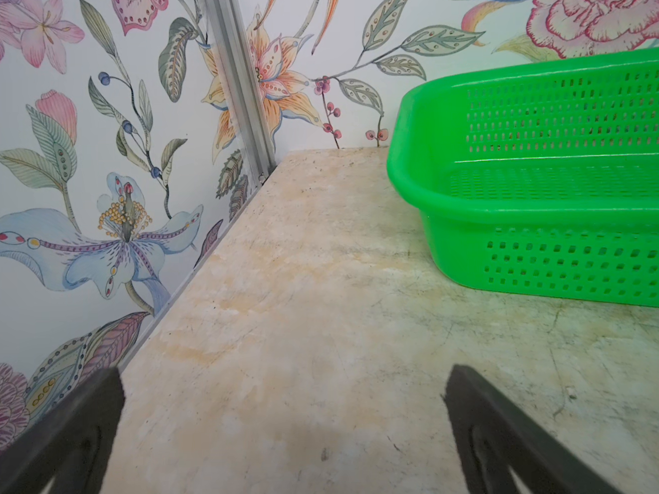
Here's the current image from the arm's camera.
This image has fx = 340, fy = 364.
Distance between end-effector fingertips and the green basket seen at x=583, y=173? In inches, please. 15.7 inches
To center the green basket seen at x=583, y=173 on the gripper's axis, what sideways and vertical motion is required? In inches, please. right by 11.9 inches / down by 1.9 inches
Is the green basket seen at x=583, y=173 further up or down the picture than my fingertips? up
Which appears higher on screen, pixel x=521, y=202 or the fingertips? pixel x=521, y=202
